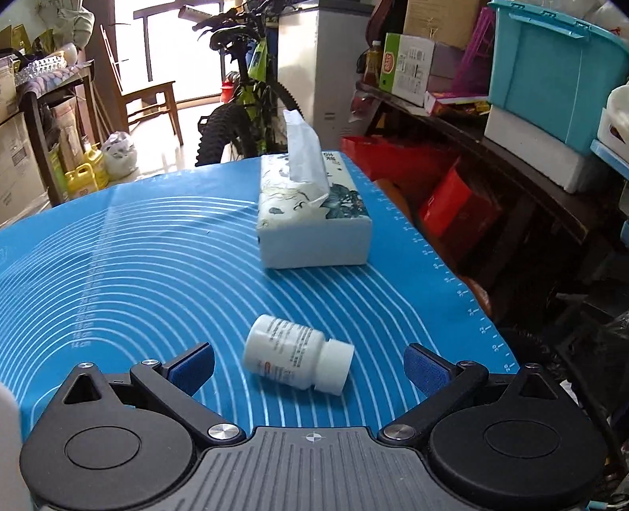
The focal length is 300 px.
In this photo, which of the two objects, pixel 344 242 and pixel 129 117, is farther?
pixel 129 117

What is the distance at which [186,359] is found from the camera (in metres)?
0.10

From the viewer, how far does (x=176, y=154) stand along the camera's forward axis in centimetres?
154.6

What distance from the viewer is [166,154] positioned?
155.5 cm

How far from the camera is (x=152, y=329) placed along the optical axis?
0.20 metres

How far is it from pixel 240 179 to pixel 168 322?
0.22m

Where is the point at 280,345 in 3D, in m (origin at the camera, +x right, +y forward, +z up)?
(-0.018, 0.154, -0.048)

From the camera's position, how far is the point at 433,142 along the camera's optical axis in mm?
921

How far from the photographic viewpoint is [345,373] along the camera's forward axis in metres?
0.15

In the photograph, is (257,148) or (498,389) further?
(257,148)

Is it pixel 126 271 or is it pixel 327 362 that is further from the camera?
pixel 126 271

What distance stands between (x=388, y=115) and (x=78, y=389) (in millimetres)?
1168

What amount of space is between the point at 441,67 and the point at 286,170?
684mm

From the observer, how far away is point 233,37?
21.98 inches

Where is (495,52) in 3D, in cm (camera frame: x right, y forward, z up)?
(38.3, 43.7, 44.5)

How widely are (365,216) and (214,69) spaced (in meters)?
2.93

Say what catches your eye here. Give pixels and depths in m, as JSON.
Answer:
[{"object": "bicycle", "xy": [251, 102], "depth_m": 0.757}, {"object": "blue mat", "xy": [136, 276], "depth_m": 0.233}, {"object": "tissue box", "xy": [311, 213], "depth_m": 0.220}, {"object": "white pill bottle", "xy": [299, 358], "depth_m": 0.151}]

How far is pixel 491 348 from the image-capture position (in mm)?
193
